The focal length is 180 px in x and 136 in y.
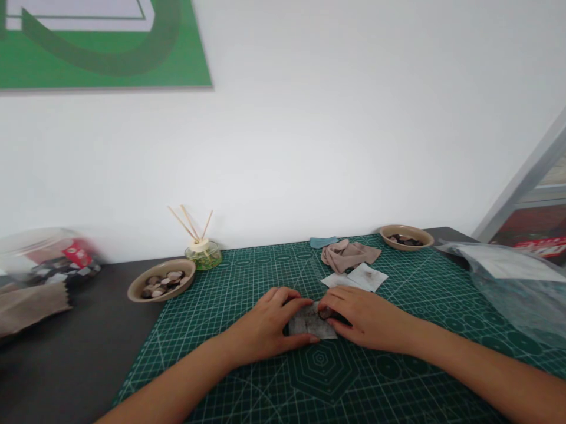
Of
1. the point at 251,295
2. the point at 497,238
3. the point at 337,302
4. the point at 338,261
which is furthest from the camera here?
the point at 497,238

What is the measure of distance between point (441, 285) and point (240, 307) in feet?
1.226

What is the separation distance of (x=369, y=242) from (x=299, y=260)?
0.206 meters

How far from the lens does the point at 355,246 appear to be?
42.1 cm

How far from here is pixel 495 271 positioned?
0.315 meters

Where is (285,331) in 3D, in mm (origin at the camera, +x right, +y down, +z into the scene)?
(5, 243, 277)

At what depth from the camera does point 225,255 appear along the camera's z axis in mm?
466

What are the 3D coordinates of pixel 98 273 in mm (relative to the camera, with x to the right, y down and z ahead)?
(-427, 191, 437)

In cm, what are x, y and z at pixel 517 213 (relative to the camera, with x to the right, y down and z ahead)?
(114.5, 1.2, 86.0)

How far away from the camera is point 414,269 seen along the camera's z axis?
379 millimetres

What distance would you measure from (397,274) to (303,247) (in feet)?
0.705

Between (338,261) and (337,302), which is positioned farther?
(338,261)

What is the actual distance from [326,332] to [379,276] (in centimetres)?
17.6

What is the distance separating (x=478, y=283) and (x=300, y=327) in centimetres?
33.8

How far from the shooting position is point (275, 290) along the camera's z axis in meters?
0.309

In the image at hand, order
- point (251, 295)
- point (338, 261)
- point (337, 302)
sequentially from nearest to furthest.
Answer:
point (337, 302)
point (251, 295)
point (338, 261)

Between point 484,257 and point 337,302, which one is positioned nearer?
point 337,302

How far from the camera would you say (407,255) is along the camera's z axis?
0.423 metres

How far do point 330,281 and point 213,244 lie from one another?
0.275m

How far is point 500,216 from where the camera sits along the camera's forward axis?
0.514 meters

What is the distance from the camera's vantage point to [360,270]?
38.0 cm

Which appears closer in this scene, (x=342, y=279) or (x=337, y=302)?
(x=337, y=302)

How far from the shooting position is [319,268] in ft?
1.303
